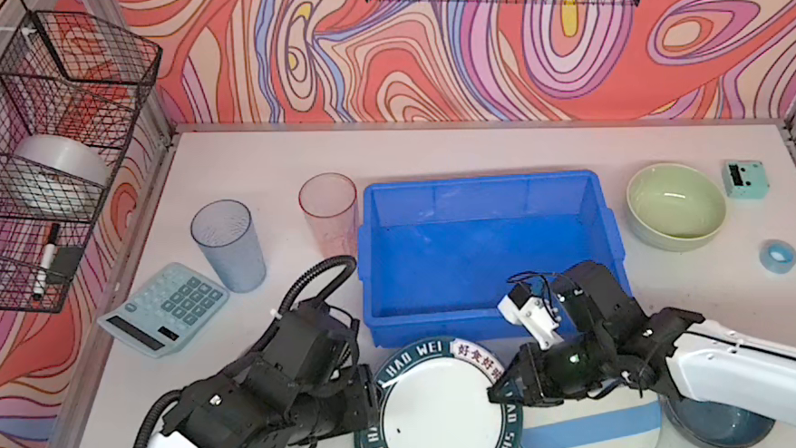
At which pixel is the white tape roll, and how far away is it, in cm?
(47, 174), 70.8 cm
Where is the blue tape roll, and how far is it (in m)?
(772, 265), 1.043 m
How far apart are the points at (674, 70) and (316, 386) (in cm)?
88.9
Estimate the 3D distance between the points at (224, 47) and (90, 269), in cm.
42.2
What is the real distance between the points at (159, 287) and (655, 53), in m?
0.91
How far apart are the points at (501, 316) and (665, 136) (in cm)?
61.4
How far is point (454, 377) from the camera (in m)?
0.84
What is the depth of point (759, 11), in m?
1.12
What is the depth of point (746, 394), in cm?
56.5
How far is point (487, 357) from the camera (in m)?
0.83
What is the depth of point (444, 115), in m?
1.27
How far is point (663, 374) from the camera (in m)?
0.63
